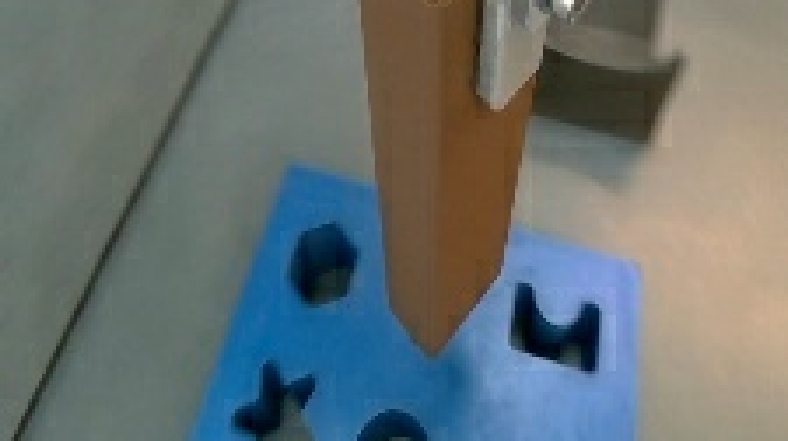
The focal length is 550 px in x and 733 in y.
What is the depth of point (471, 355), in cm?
30.8
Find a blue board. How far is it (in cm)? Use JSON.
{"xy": [527, 421], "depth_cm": 29.3}
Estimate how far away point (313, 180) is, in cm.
35.5
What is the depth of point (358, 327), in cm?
31.4
